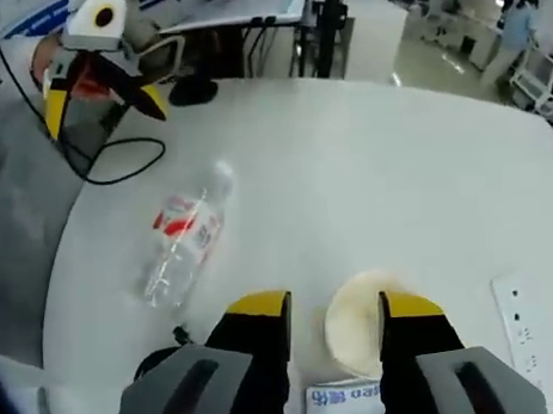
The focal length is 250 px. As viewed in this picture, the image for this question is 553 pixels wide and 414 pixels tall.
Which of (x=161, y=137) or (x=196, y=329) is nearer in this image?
(x=196, y=329)

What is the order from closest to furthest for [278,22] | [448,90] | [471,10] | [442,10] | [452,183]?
[452,183]
[278,22]
[448,90]
[471,10]
[442,10]

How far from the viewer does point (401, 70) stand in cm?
215.2

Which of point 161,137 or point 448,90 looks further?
point 448,90

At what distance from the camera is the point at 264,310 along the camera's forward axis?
0.092m

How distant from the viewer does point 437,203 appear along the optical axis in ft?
0.937

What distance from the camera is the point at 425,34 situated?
9.780 ft

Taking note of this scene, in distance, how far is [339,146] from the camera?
352 mm

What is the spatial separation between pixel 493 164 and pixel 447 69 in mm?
3113

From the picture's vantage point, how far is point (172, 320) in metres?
0.221

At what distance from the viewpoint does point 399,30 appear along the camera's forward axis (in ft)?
4.300

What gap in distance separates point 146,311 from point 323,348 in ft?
0.584

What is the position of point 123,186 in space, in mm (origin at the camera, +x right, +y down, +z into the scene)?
(-225, -21, 319)

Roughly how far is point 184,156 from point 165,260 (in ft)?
0.617

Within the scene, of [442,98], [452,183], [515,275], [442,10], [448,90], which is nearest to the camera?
[515,275]

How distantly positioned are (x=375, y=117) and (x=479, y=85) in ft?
10.450

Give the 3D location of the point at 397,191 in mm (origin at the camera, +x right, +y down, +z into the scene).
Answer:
(155, -18, 300)

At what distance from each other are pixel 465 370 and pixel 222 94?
50.1 cm

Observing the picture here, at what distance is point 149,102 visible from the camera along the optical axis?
0.229 meters

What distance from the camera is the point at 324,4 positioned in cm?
41.0

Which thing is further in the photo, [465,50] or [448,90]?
[465,50]

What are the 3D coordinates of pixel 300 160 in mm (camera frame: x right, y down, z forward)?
(32, -63, 336)

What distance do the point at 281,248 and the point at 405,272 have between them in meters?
0.134
